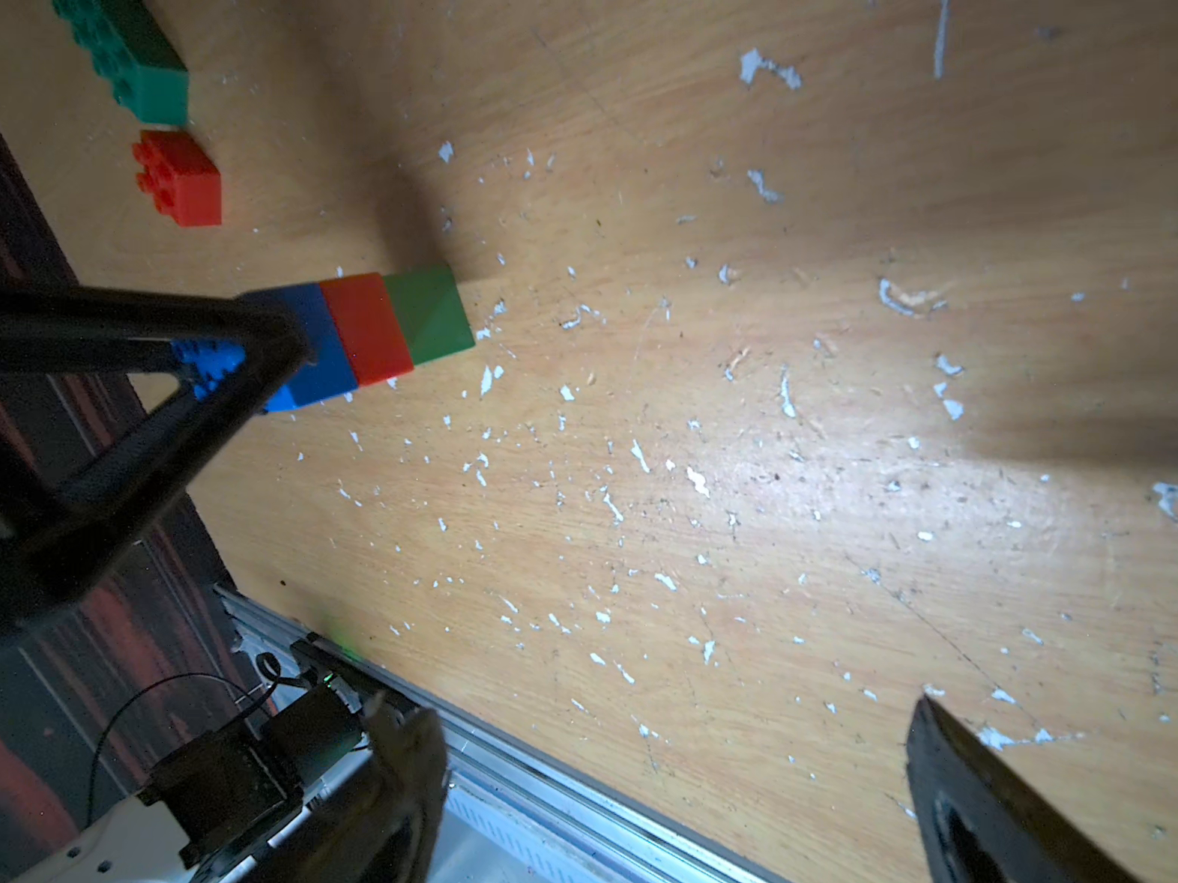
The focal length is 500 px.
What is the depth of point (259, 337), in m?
0.128
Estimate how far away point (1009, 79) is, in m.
0.099
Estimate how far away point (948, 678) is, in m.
0.155
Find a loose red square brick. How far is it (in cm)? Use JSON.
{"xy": [178, 177], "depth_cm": 25.8}
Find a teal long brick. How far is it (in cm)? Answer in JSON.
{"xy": [134, 59], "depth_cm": 23.8}
